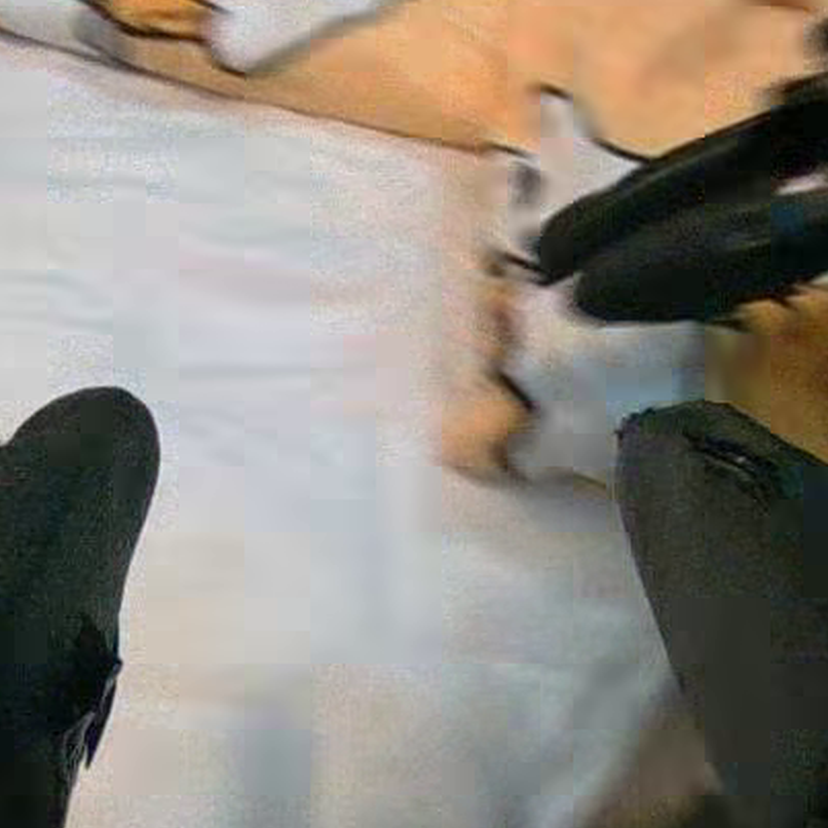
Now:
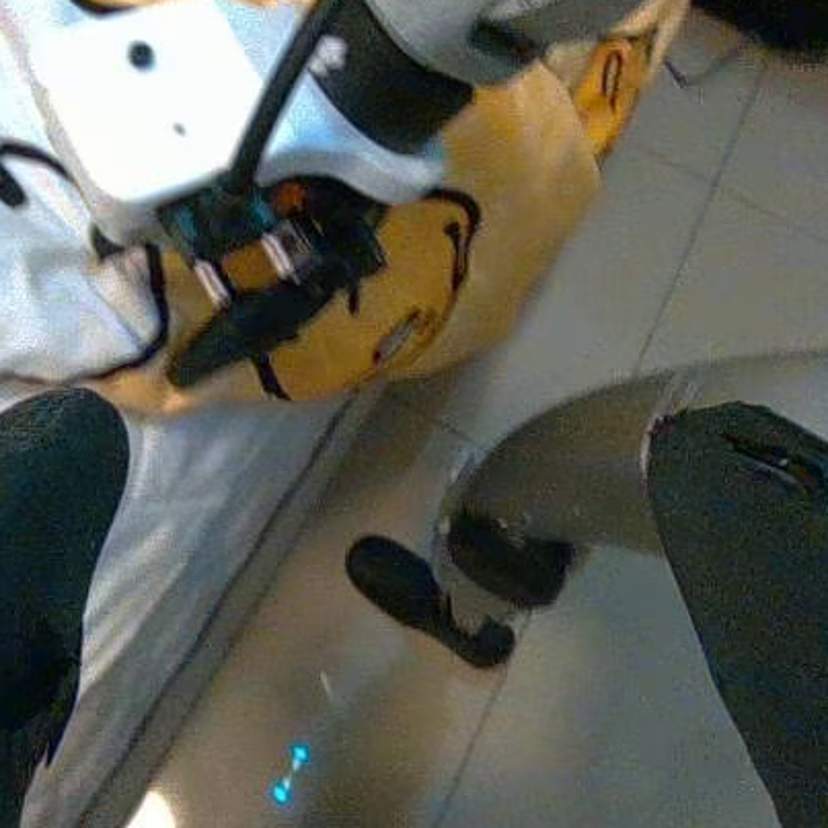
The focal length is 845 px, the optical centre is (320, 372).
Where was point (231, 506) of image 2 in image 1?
hidden
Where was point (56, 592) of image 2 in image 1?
on the gripper
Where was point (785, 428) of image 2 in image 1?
on the gripper
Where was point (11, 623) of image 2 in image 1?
on the gripper
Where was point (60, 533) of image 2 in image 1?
on the gripper
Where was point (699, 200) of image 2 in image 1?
out of view
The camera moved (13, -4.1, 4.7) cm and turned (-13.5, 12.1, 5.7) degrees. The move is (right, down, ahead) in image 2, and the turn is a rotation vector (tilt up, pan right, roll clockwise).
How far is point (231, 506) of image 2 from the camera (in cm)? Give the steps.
In image 1: hidden, so can't triangulate
Depth ≈ 38.0 cm
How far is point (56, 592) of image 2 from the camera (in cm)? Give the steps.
In image 1: it moves with the camera, so can't triangulate
Depth ≈ 7.9 cm
